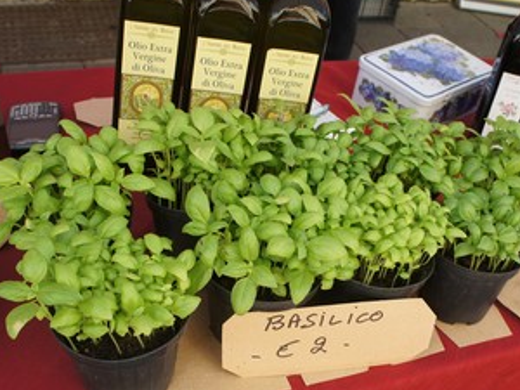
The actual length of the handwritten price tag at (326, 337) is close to 177 millimeters.
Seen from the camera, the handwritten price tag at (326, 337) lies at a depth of 718 millimeters.
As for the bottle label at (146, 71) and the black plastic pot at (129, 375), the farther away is the bottle label.
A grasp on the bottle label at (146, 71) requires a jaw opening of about 50 millimeters.
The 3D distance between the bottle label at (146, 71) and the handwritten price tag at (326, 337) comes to 304 millimeters.
